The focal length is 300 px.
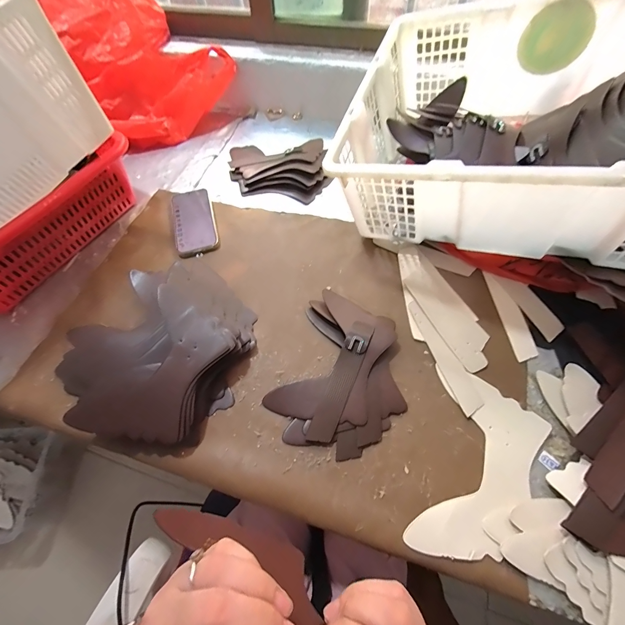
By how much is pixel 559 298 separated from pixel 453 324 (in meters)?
0.169

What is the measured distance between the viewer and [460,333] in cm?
44.2

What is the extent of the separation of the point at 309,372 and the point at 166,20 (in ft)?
3.023

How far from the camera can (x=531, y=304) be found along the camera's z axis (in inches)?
18.23

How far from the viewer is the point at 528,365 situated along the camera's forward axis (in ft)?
1.372

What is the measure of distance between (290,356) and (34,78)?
0.474m

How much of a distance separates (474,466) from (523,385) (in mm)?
134

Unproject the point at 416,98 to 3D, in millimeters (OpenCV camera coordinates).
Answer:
(202, -417, 586)

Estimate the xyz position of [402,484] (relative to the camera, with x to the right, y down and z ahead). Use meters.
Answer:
(0.105, 0.201, 0.353)

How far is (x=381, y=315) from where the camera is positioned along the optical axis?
46.3cm

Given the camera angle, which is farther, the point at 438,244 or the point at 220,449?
the point at 438,244

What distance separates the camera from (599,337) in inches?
16.44

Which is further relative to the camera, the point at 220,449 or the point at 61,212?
the point at 61,212

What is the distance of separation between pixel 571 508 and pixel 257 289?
1.547 feet

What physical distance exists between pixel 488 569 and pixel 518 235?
15.36 inches

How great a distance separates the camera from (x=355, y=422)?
14.94 inches

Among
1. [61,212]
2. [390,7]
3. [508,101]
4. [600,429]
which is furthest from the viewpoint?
[390,7]

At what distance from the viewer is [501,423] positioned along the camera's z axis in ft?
1.245

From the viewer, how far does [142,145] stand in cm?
70.3

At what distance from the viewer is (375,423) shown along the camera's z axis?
0.381 m

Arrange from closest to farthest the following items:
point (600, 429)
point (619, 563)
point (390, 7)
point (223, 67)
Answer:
point (619, 563), point (600, 429), point (390, 7), point (223, 67)

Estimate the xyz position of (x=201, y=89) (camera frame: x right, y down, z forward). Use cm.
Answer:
(-25.2, -51.0, 68.7)

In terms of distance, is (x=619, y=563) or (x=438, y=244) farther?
(x=438, y=244)
